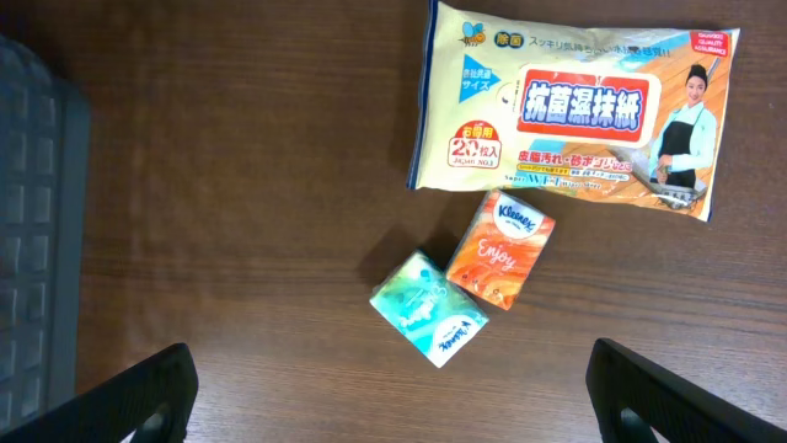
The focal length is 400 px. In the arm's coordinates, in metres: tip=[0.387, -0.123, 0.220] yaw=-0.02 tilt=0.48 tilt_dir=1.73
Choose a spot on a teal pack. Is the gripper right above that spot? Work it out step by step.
Teal pack: pixel (431, 311)
Spot straight below the gripper: (417, 272)
Gap right in the picture ≈ 0.011 m
Gap up in the picture ≈ -0.028 m
Picture right, in the arm's axes = (cos(yaw), sin(yaw)) = (cos(-0.02), sin(-0.02)) = (1.000, -0.020)
Picture up, in the arm's axes = (-sin(yaw), cos(yaw)) = (0.020, 1.000)
Move = gap right × picture right + gap up × picture up = 0.011 × (1.000, -0.020) + (-0.028) × (0.020, 1.000) = (0.010, -0.028) m
Goal = tip + move = (0.387, -0.123) + (0.010, -0.028) = (0.397, -0.151) m
Length of the move = √(0.010² + (-0.028)²) = 0.030 m
Lined up (within 0.02 m)? 0.030 ≥ 0.02, so no
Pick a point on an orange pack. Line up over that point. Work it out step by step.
Orange pack: pixel (501, 250)
Spot straight below the gripper: (417, 272)
Gap right in the picture ≈ 0.060 m
Gap up in the picture ≈ 0.018 m
Picture right, in the arm's axes = (cos(yaw), sin(yaw)) = (cos(-0.02), sin(-0.02)) = (1.000, -0.020)
Picture up, in the arm's axes = (-sin(yaw), cos(yaw)) = (0.020, 1.000)
Move = gap right × picture right + gap up × picture up = 0.060 × (1.000, -0.020) + 0.018 × (0.020, 1.000) = (0.060, 0.017) m
Goal = tip + move = (0.387, -0.123) + (0.060, 0.017) = (0.447, -0.106) m
Length of the move = √(0.060² + 0.017²) = 0.062 m
Lined up before the move (within 0.02 m)? 0.062 ≥ 0.02, so no
